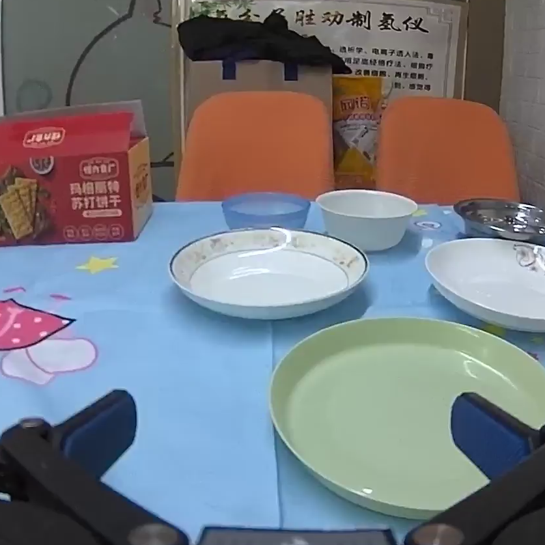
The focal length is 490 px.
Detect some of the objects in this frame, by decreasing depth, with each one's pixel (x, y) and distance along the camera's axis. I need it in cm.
1. yellow snack bag: [357, 100]; 141.0 cm
2. black cloth: [202, 38]; 124.8 cm
3. orange chair: [437, 150]; 109.8 cm
4. orange chair: [238, 142]; 106.9 cm
5. blue bowl: [251, 209]; 57.7 cm
6. white bowl: [368, 220]; 48.7 cm
7. white plate: [273, 273]; 45.9 cm

